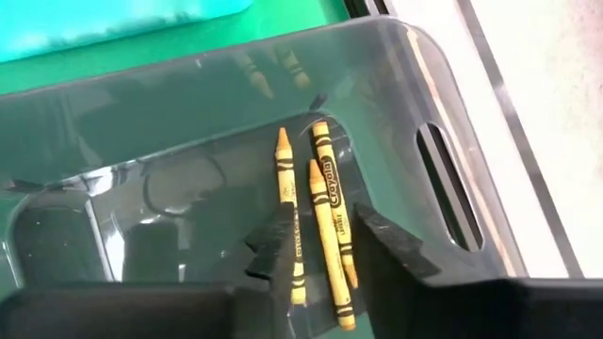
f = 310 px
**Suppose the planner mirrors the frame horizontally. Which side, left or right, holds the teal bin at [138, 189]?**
right

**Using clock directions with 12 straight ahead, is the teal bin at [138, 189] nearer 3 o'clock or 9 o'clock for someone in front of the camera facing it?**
3 o'clock

